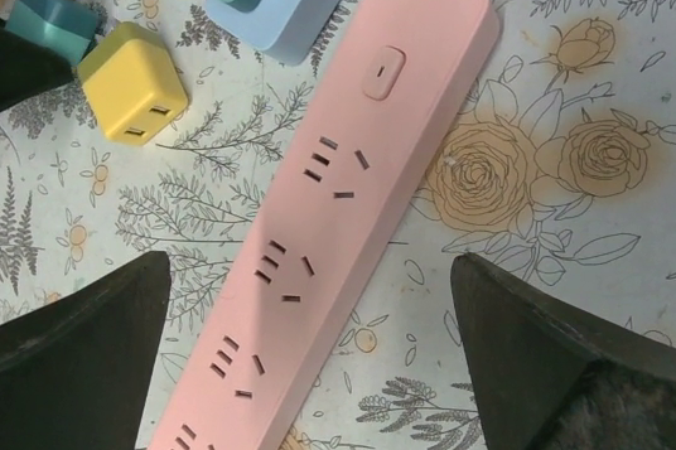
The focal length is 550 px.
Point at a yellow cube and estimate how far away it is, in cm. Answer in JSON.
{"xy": [135, 92], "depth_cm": 24.9}
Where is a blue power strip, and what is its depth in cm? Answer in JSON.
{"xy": [279, 28], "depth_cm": 21.4}
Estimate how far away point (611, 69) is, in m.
0.183
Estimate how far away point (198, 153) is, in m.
0.262
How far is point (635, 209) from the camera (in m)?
0.176
